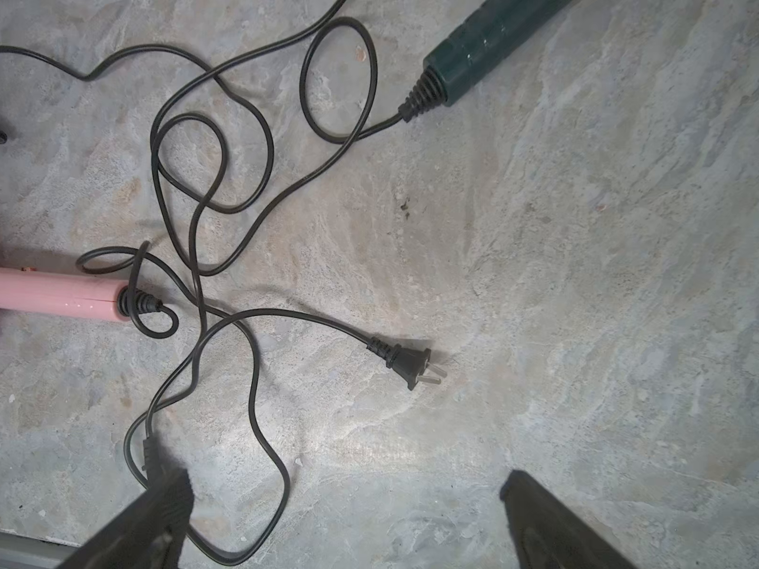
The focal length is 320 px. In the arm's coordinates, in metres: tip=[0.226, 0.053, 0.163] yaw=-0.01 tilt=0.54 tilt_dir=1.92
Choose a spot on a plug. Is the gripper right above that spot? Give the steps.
Plug: at (412, 363)
Going straight down, the gripper lands at: (388, 379)
Gap right in the image ~ 0.019 m
Gap up in the image ~ 0.014 m
Image right, in the arm's axes = (cos(yaw), sin(yaw)) = (cos(-0.01), sin(-0.01)) = (1.000, -0.010)
Image up, in the arm's axes = (-sin(yaw), cos(yaw)) = (0.010, 1.000)
Move = gap right * image right + gap up * image up = 0.019 * (1.000, -0.010) + 0.014 * (0.010, 1.000) = (0.019, 0.014) m
Goal = tip + move = (0.226, 0.053) + (0.019, 0.014) = (0.245, 0.067) m
Distance to move = sqrt(0.019**2 + 0.014**2) = 0.024 m
Lined up (within 0.02 m)? 0.024 >= 0.02, so no
